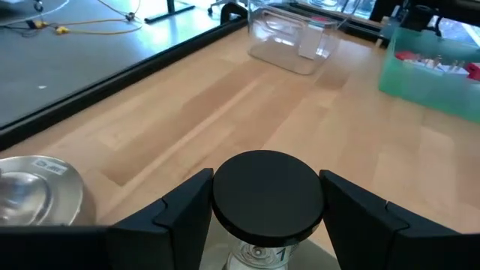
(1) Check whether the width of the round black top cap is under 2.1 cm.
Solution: Nope.
